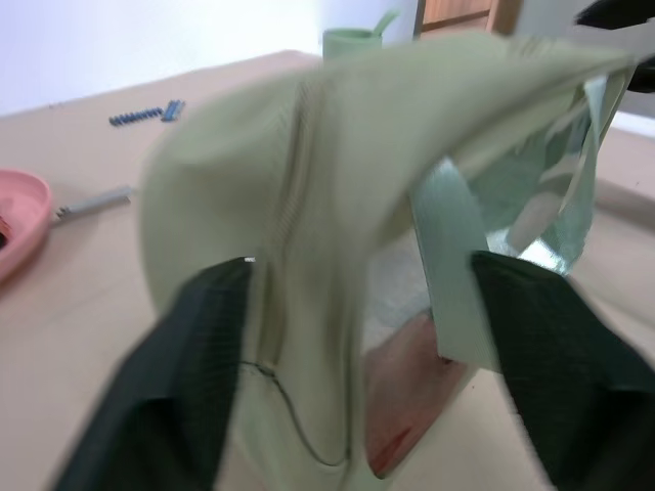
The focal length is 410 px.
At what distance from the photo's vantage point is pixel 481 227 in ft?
0.38

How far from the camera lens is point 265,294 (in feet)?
0.38

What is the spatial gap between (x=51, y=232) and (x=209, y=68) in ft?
1.68

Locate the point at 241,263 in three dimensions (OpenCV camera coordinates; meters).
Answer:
(-0.020, 0.004, 0.092)

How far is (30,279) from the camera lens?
27.3 centimetres

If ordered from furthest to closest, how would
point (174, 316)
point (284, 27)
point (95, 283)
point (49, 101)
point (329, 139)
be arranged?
point (284, 27) > point (49, 101) > point (95, 283) > point (329, 139) > point (174, 316)

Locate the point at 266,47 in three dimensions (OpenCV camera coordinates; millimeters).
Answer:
(-125, -395, 799)

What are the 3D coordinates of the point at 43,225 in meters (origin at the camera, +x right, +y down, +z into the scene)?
(-0.206, -0.014, 0.287)

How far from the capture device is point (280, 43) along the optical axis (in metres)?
0.82

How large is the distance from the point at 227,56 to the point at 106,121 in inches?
12.40

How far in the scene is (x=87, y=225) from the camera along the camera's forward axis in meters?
0.32

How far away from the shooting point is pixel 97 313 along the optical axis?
25.2 cm

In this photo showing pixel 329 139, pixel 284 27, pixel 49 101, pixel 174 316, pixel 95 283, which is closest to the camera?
pixel 174 316

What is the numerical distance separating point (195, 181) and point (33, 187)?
11.31 inches

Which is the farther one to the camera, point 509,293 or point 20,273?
point 20,273

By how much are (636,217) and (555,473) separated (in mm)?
386

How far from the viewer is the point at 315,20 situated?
866 millimetres

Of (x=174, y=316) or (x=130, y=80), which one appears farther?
(x=130, y=80)

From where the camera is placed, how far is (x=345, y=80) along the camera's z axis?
10.6cm

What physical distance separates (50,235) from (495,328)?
0.34m

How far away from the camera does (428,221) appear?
0.350 feet

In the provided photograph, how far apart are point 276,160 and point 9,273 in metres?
0.27

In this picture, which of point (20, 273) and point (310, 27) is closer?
point (20, 273)
